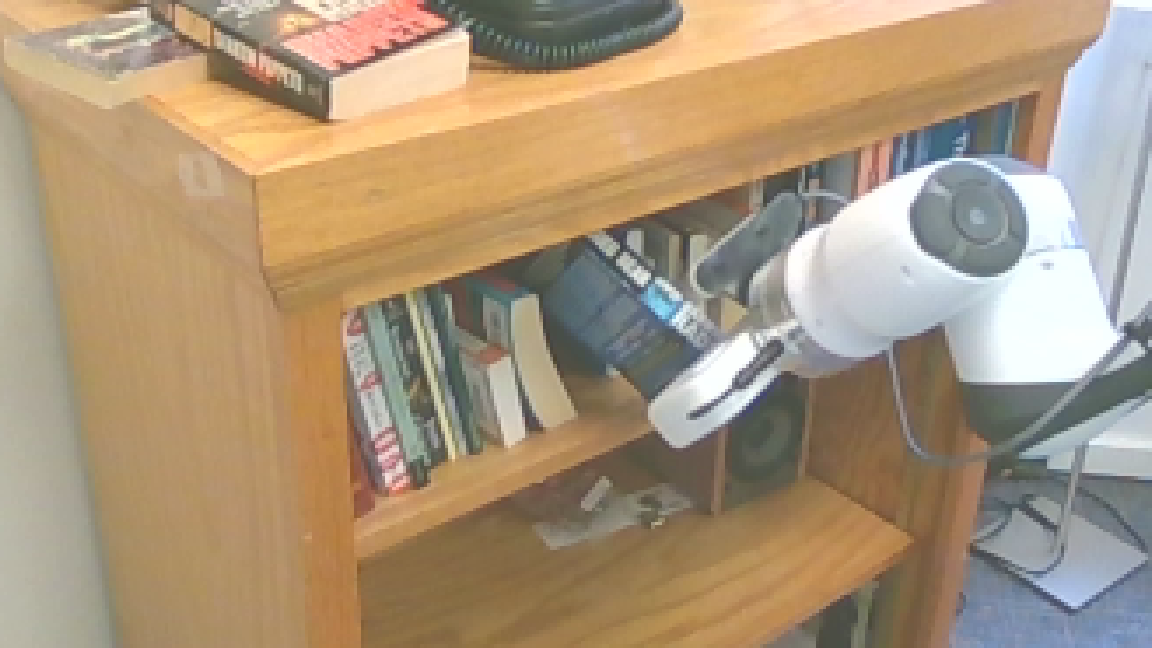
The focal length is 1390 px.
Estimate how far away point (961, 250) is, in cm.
75.6
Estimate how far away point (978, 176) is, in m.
0.773
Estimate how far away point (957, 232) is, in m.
0.758
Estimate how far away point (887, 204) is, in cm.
77.7
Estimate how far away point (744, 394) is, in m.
0.878
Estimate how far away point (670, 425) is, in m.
0.911
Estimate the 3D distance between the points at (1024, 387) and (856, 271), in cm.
12.3
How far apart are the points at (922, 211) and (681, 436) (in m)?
0.235
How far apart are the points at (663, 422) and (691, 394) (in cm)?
4.0
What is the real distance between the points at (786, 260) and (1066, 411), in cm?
18.8
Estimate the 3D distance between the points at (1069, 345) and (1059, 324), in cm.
1.4
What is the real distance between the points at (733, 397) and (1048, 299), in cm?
19.8
